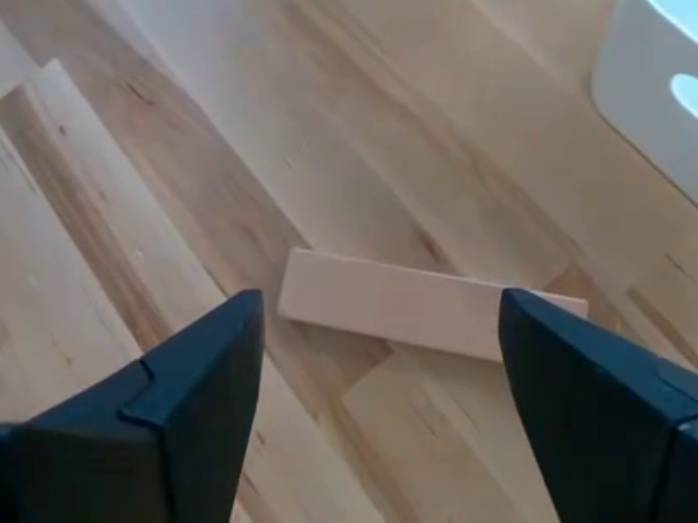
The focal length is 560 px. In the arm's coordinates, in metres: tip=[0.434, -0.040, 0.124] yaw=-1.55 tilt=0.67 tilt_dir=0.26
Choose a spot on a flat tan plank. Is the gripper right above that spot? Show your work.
Flat tan plank: pixel (428, 305)
Spot straight below the gripper: (418, 349)
Gap right in the picture ≈ 0.004 m
Gap up in the picture ≈ 0.019 m
Picture right, in the arm's axes = (cos(yaw), sin(yaw)) = (cos(-1.55), sin(-1.55)) = (0.021, -1.000)
Picture up, in the arm's axes = (-sin(yaw), cos(yaw)) = (1.000, 0.021)
Move = gap right * picture right + gap up * picture up = 0.004 * (0.021, -1.000) + 0.019 * (1.000, 0.021) = (0.019, -0.004) m
Goal = tip + move = (0.434, -0.040) + (0.019, -0.004) = (0.453, -0.044) m
Distance to move = sqrt(0.019^2 + (-0.004)^2) = 0.019 m
Lined up (within 0.02 m)? 0.019 < 0.02, so yes
